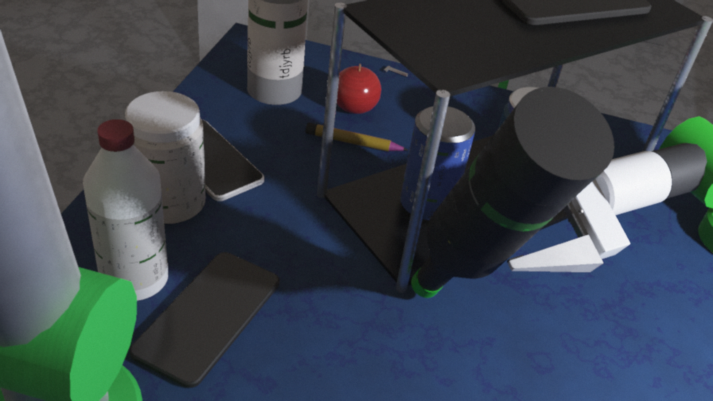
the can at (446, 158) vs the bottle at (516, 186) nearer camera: the bottle
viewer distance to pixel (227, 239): 836 mm
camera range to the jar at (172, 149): 771 mm
